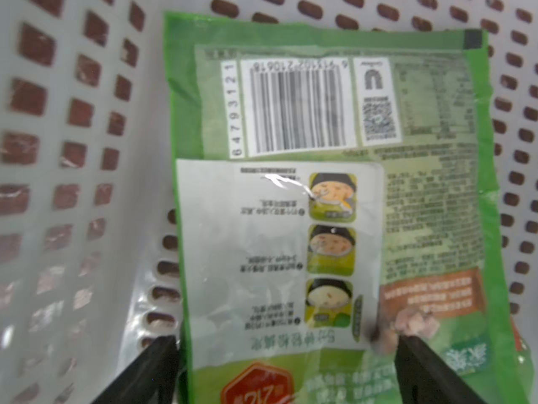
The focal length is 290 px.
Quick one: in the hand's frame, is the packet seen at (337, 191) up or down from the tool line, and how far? Up 43 millimeters
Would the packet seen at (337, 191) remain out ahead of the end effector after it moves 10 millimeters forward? Yes
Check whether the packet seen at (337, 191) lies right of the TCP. Yes
